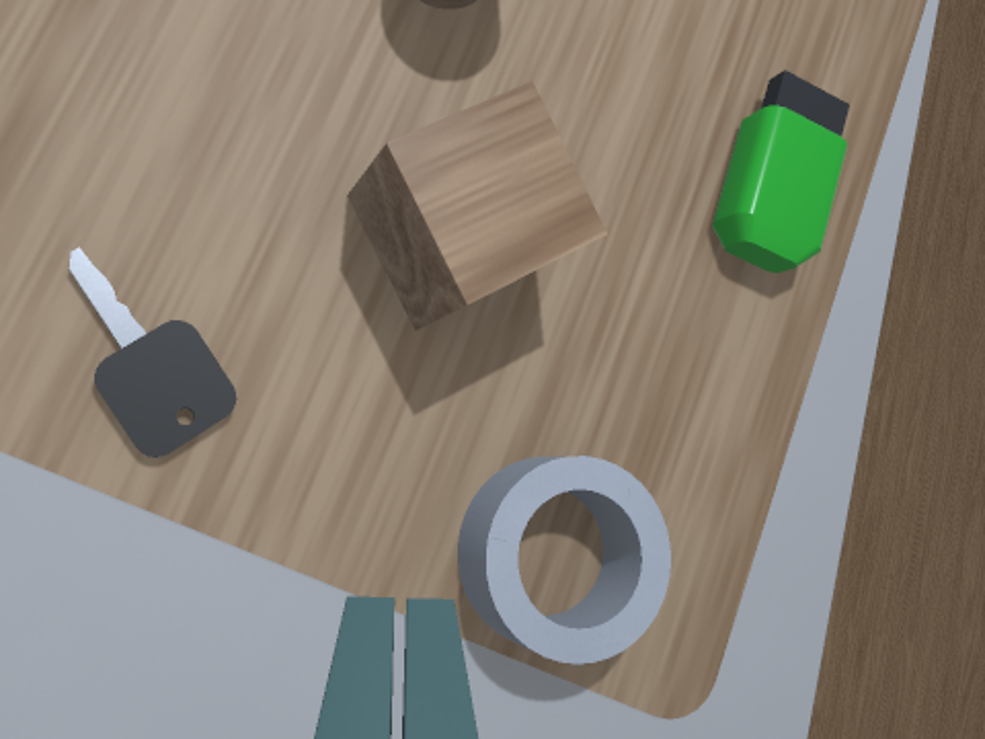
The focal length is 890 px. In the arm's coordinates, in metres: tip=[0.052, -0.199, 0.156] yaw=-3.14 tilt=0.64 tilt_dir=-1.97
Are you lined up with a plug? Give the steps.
Plug: at (782, 175)
Going straight down, the gripper lands at: (241, 541)
Offset right in the picture ≈ 0.136 m
Offset up in the picture ≈ 0.098 m
Picture right, in the arm's axes = (cos(yaw), sin(yaw)) = (cos(-3.14), sin(-3.14)) = (-1.000, -0.002)
Picture up, in the arm's axes = (-sin(yaw), cos(yaw)) = (0.002, -1.000)
Move = offset right × picture right + offset up × picture up = 0.136 × (-1.000, -0.002) + 0.098 × (0.002, -1.000) = (-0.136, -0.098) m
Target = tip + move = (0.052, -0.199) + (-0.136, -0.098) = (-0.084, -0.297) m
Length of the move = √((-0.136)² + (-0.098)²) = 0.168 m
Lined up (within 0.02 m)? 0.168 ≥ 0.02, so no
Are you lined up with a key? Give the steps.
Key: at (154, 372)
Going straight down, the gripper lands at: (241, 541)
Offset right in the picture ≈ -0.022 m
Offset up in the picture ≈ 0.037 m
Picture right, in the arm's axes = (cos(yaw), sin(yaw)) = (cos(-3.14), sin(-3.14)) = (-1.000, -0.002)
Picture up, in the arm's axes = (-sin(yaw), cos(yaw)) = (0.002, -1.000)
Move = offset right × picture right + offset up × picture up = -0.022 × (-1.000, -0.002) + 0.037 × (0.002, -1.000) = (0.022, -0.037) m
Target = tip + move = (0.052, -0.199) + (0.022, -0.037) = (0.074, -0.236) m
Length of the move = √(0.022² + (-0.037)²) = 0.043 m
Lined up (within 0.02 m)? 0.043 ≥ 0.02, so no
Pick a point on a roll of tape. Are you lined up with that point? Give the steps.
Roll of tape: at (620, 571)
Going straight down, the gripper lands at: (241, 541)
Offset right in the picture ≈ 0.092 m
Offset up in the picture ≈ -0.006 m
Picture right, in the arm's axes = (cos(yaw), sin(yaw)) = (cos(-3.14), sin(-3.14)) = (-1.000, -0.002)
Picture up, in the arm's axes = (-sin(yaw), cos(yaw)) = (0.002, -1.000)
Move = offset right × picture right + offset up × picture up = 0.092 × (-1.000, -0.002) + (-0.006) × (0.002, -1.000) = (-0.092, 0.006) m
Target = tip + move = (0.052, -0.199) + (-0.092, 0.006) = (-0.040, -0.193) m
Length of the move = √((-0.092)² + 0.006²) = 0.092 m
Lined up (within 0.02 m)? 0.092 ≥ 0.02, so no
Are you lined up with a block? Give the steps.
Block: at (473, 204)
Going straight down, the gripper lands at: (241, 541)
Offset right in the picture ≈ 0.041 m
Offset up in the picture ≈ 0.074 m
Picture right, in the arm's axes = (cos(yaw), sin(yaw)) = (cos(-3.14), sin(-3.14)) = (-1.000, -0.002)
Picture up, in the arm's axes = (-sin(yaw), cos(yaw)) = (0.002, -1.000)
Move = offset right × picture right + offset up × picture up = 0.041 × (-1.000, -0.002) + 0.074 × (0.002, -1.000) = (-0.041, -0.074) m
Target = tip + move = (0.052, -0.199) + (-0.041, -0.074) = (0.011, -0.273) m
Length of the move = √((-0.041)² + (-0.074)²) = 0.085 m
Lined up (within 0.02 m)? 0.085 ≥ 0.02, so no
